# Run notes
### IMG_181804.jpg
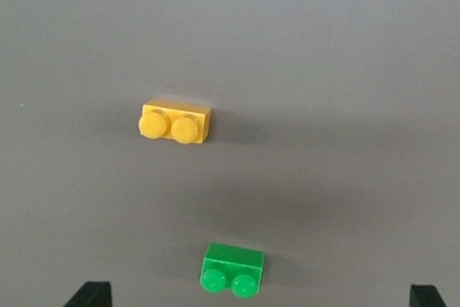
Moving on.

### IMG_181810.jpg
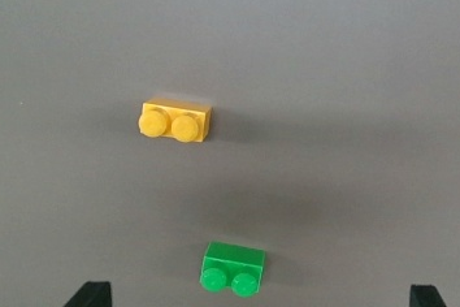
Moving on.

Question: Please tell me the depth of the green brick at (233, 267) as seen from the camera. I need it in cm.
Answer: 52.5

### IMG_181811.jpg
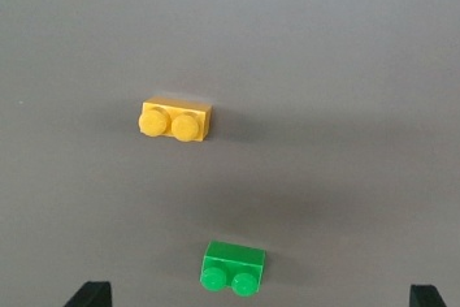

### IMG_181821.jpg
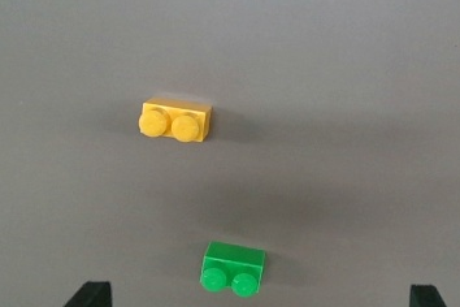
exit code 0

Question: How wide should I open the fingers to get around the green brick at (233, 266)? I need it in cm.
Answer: 6.5

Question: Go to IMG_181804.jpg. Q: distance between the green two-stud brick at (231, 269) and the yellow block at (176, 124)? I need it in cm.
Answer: 16.6

